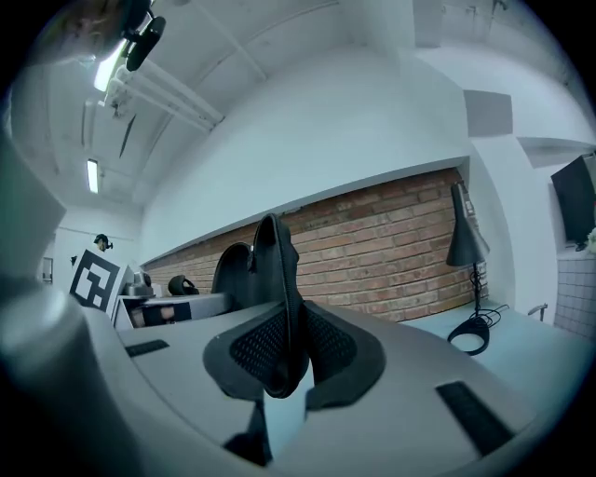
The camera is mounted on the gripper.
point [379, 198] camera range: 25 inches
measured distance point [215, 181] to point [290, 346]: 55 inches
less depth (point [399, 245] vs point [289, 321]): point [289, 321]
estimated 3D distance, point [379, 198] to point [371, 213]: 3 inches
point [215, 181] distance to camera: 44 inches
